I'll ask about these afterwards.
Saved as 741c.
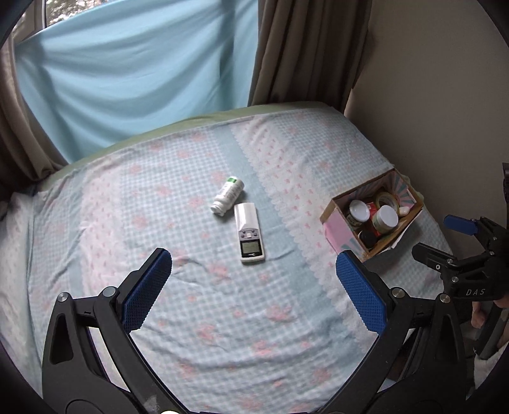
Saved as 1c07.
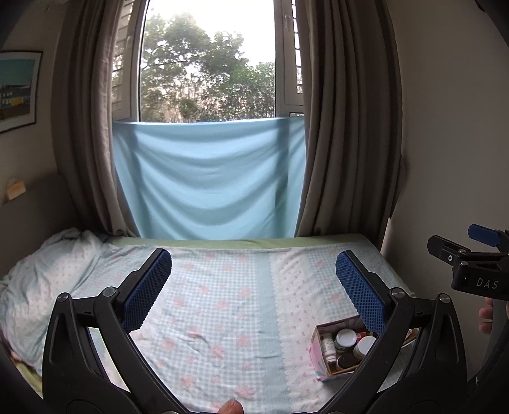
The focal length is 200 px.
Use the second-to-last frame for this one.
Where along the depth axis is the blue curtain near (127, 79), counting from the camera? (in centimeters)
64.2
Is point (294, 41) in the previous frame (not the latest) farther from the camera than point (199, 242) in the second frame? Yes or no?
No
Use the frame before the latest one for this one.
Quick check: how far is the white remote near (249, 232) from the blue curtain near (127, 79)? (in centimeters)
85.9
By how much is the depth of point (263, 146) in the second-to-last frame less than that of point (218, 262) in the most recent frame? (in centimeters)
19.1
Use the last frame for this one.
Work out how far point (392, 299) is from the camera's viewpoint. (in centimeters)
6.2
